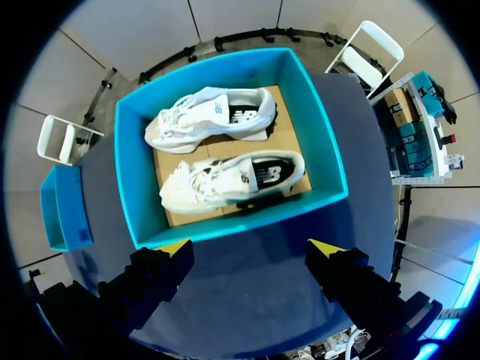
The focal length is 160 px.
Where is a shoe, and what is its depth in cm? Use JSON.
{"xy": [237, 112], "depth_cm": 30.5}
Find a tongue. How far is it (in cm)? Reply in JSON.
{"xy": [237, 179], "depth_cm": 24.5}
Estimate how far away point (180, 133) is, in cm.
26.5
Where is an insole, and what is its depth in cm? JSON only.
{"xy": [272, 170], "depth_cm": 29.8}
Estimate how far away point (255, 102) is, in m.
0.29
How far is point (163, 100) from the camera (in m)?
0.28
